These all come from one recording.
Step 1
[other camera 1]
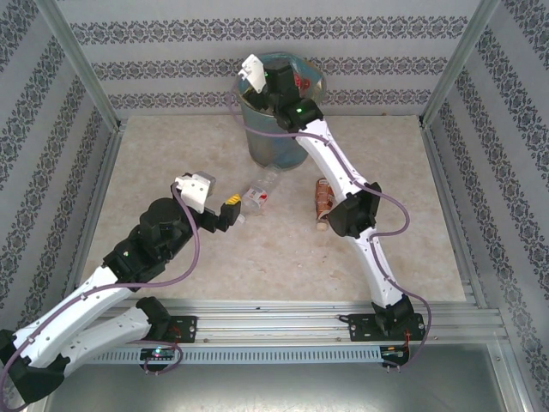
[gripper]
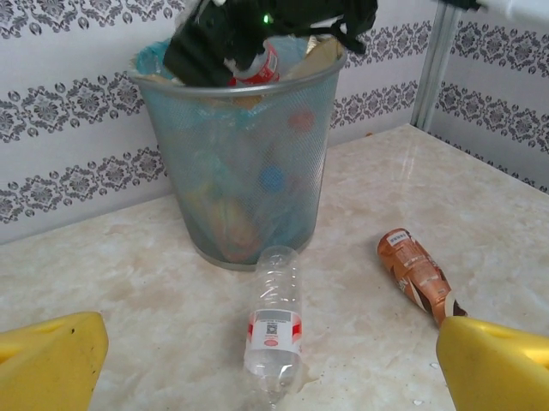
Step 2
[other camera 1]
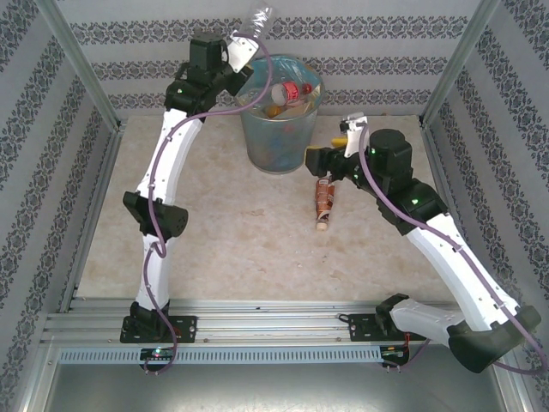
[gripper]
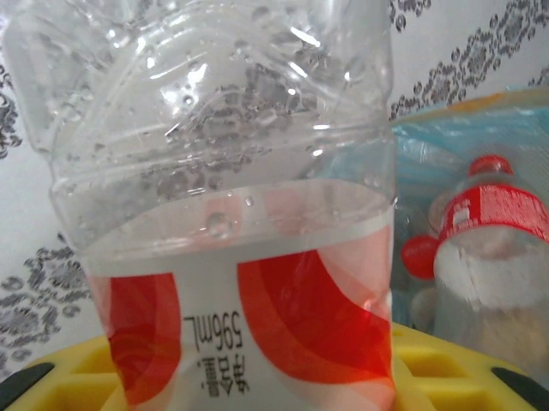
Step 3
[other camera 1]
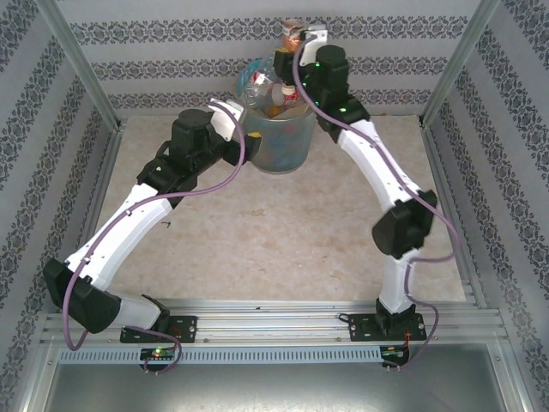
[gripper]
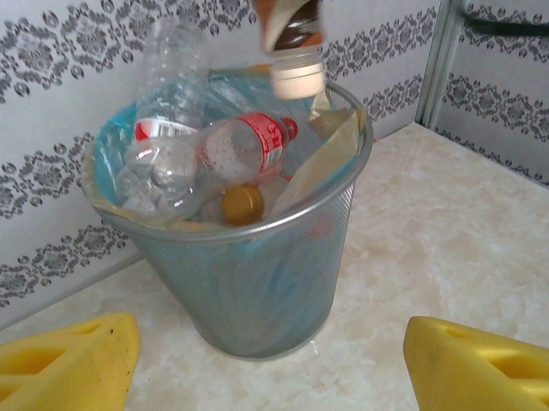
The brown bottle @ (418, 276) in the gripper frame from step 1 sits 42 cm from the camera.
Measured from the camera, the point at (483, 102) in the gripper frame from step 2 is 24 cm away.
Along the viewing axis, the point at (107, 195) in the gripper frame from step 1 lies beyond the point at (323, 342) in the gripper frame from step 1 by 20 cm.
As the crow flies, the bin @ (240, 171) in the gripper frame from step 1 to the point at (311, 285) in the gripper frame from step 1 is 21 cm.
